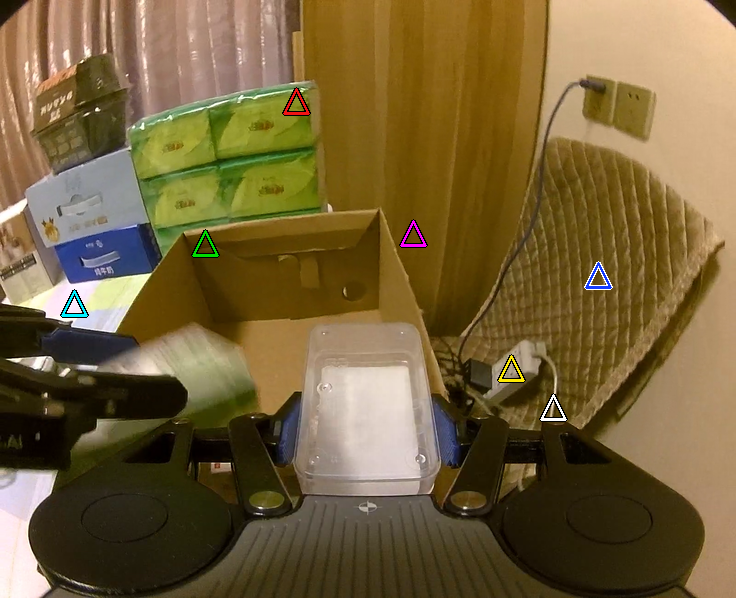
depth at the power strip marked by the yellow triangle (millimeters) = 619
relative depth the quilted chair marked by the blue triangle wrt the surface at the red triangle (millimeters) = 111
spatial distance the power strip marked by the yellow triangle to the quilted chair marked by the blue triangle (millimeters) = 247
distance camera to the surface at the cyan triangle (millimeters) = 433
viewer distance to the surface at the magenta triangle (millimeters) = 751
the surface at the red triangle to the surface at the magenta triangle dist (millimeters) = 451
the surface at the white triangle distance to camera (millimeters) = 543
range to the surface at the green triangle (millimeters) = 320
